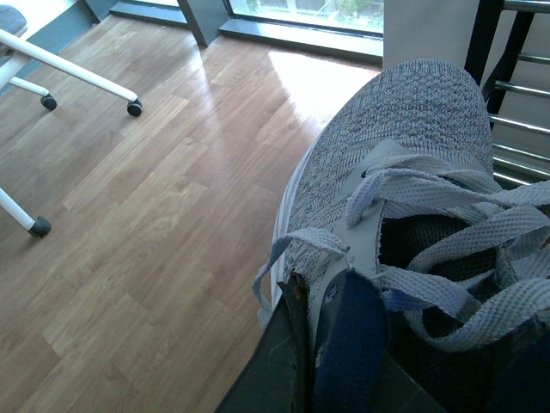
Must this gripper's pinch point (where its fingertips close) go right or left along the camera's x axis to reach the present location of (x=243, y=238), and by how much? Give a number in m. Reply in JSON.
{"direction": "left", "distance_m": 0.087}

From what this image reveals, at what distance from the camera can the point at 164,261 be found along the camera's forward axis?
89.4cm

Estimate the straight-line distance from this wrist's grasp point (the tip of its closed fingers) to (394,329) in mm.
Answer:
27

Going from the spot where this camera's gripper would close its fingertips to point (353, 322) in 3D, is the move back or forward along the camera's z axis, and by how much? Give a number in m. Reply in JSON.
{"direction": "back", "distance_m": 0.030}

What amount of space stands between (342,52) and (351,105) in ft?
3.442

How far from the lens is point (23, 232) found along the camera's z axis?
1101mm

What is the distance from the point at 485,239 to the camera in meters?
0.091

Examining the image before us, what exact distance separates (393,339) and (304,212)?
0.062 metres

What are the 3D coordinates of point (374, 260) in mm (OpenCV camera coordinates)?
(24, 12, 84)

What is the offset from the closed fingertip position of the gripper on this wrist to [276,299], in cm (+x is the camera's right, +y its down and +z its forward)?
(-0.8, 2.3, 7.1)

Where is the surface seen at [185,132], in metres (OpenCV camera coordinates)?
(-0.300, -0.263, 1.148)

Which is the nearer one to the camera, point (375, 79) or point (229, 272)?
point (375, 79)

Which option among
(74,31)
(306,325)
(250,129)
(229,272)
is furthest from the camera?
(74,31)

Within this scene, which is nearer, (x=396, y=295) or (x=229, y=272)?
(x=396, y=295)

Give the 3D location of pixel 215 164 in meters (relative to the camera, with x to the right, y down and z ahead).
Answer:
(-0.177, -0.140, 1.026)

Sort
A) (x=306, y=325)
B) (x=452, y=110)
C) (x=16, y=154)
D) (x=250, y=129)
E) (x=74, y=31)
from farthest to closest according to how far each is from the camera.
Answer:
(x=74, y=31) > (x=16, y=154) > (x=250, y=129) > (x=452, y=110) > (x=306, y=325)

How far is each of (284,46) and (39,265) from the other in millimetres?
1083

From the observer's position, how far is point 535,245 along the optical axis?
0.304 feet

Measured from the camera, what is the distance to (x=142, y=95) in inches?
53.35

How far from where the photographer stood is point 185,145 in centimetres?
111.3

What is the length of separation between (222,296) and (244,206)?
24.3 cm

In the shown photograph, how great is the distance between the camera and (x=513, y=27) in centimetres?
41.5

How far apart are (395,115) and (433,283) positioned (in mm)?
91

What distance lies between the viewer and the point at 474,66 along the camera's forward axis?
42.9 centimetres

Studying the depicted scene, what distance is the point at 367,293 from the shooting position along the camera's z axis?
78mm

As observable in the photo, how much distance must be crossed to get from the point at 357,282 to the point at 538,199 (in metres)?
0.056

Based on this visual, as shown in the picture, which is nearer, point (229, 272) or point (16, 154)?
point (229, 272)
